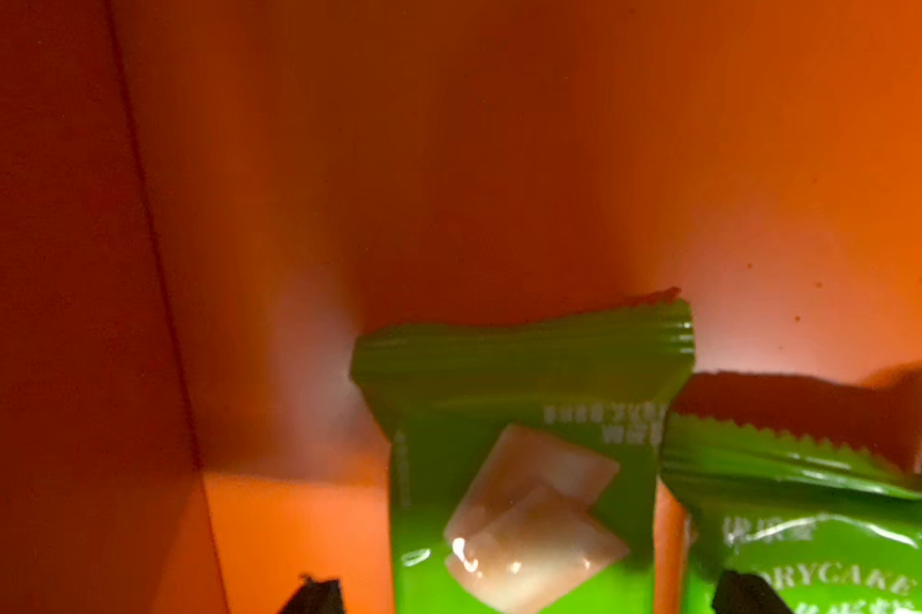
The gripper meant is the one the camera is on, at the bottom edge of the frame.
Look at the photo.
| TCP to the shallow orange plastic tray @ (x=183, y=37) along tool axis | 3.5 centimeters |
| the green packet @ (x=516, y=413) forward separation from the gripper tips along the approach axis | 1.5 centimeters |
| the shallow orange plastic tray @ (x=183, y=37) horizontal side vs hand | left |
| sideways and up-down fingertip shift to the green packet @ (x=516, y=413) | left: 0.3 centimeters, up: 2.3 centimeters |
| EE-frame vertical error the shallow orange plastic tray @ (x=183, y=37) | up: 7.2 centimeters |
